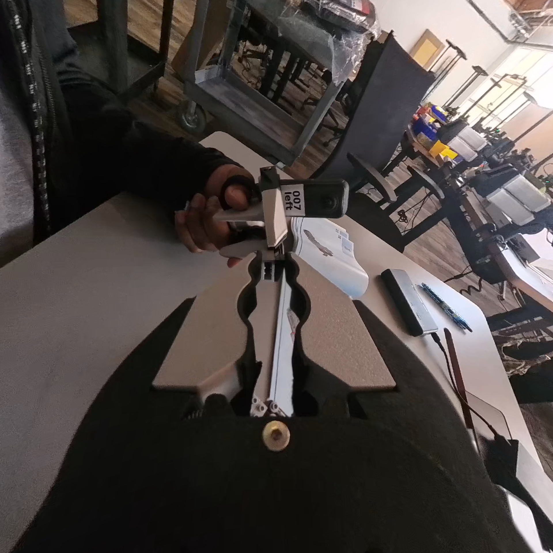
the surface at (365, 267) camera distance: 450 millimeters
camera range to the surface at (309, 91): 3930 millimeters
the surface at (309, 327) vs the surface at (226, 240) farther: the surface at (226, 240)
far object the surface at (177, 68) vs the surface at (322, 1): the surface at (177, 68)
